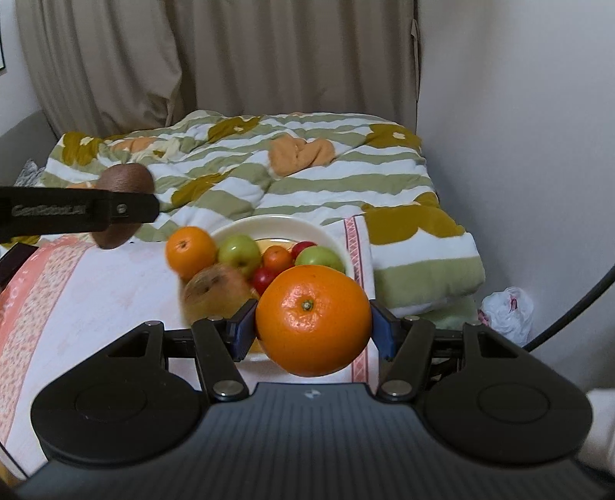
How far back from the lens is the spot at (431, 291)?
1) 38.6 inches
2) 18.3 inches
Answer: 2
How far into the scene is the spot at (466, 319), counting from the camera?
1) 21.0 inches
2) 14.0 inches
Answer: 1
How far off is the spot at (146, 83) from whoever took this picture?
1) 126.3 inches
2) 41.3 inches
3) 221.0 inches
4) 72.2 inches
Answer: 2
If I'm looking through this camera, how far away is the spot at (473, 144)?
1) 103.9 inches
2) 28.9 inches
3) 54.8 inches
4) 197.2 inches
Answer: 2
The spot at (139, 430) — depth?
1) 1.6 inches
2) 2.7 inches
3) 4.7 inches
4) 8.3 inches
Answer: 1
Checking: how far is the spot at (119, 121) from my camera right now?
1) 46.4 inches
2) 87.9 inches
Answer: 1
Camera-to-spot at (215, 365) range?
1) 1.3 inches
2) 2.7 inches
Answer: 2
